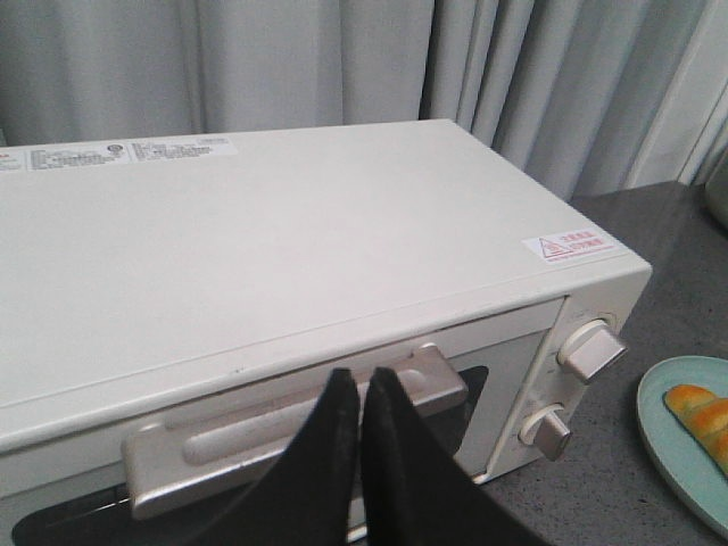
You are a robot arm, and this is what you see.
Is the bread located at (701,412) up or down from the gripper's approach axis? down
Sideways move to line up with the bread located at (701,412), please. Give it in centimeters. right by 27.6
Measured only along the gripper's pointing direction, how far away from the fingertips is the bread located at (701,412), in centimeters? 28.1
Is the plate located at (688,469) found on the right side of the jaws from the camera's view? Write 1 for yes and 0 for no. 1
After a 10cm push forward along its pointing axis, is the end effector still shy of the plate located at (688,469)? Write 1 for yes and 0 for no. 1
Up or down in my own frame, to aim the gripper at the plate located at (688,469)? down
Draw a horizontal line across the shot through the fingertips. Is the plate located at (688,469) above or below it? below
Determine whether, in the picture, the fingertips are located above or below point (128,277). below
